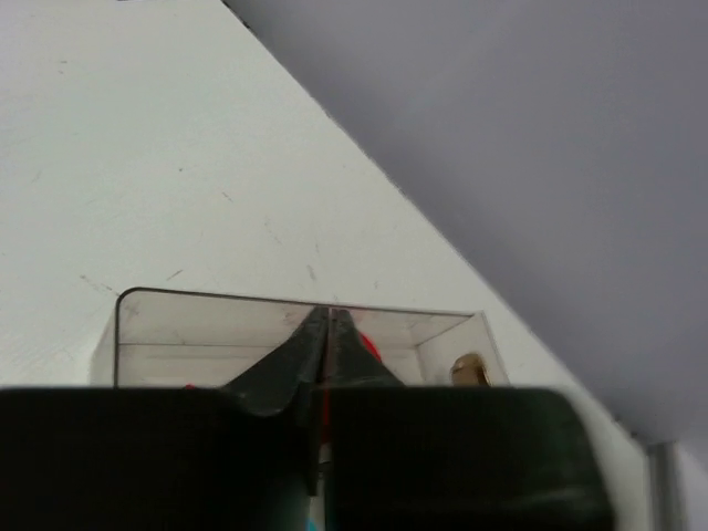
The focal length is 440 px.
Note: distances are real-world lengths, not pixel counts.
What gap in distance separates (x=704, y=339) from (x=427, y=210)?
0.311 meters

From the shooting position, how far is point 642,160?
38.1cm

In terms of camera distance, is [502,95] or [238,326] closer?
[238,326]

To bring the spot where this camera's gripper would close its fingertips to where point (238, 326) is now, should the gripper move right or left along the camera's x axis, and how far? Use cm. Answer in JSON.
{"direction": "left", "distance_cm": 5.3}

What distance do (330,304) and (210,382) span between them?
0.099 metres

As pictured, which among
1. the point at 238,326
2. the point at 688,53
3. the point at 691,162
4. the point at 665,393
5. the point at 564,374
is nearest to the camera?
the point at 238,326

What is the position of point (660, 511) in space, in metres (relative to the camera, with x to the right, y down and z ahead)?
(0.326, 0.250, 0.445)

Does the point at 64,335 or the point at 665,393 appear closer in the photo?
the point at 64,335

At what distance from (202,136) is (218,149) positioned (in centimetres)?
1.4

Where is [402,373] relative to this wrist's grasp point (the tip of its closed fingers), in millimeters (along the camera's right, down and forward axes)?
(46, 59, 168)

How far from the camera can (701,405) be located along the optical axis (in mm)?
479

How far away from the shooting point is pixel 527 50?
1.232 feet

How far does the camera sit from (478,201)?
18.34 inches

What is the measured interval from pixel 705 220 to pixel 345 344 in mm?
431

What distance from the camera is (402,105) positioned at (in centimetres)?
44.8

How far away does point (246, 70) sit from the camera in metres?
0.378

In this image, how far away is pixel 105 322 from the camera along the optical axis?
21.5 centimetres

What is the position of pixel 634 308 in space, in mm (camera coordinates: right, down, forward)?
(304, 40, 452)

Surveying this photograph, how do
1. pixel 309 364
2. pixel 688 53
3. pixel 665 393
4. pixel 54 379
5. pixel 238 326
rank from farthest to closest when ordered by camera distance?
pixel 665 393 → pixel 688 53 → pixel 238 326 → pixel 54 379 → pixel 309 364

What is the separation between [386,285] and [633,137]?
0.834 ft

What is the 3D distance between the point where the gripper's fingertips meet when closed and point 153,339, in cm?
12.2

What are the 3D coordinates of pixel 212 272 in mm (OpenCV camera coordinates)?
(-81, 2, 265)

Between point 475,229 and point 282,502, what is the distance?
1.487 ft

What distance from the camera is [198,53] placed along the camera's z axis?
0.351 metres

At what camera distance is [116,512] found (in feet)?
0.094

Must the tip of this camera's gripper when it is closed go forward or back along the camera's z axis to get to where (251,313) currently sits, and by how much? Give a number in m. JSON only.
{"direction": "forward", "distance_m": 0.071}
